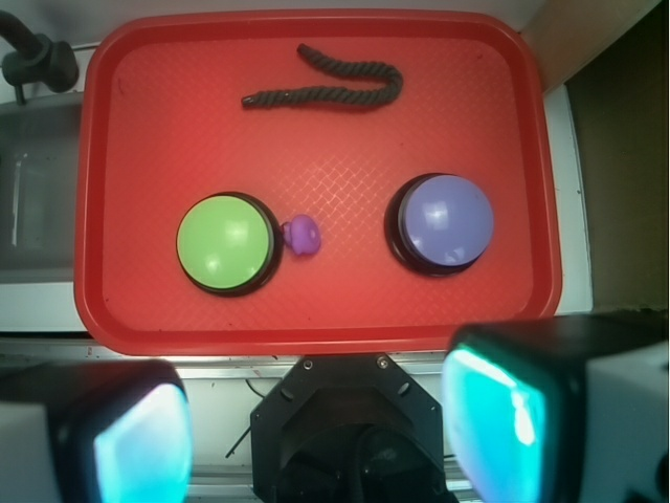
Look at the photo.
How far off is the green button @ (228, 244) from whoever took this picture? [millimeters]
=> Maybe 257 mm.
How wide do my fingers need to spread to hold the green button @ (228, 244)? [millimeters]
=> The green button @ (228, 244): about 71 mm.
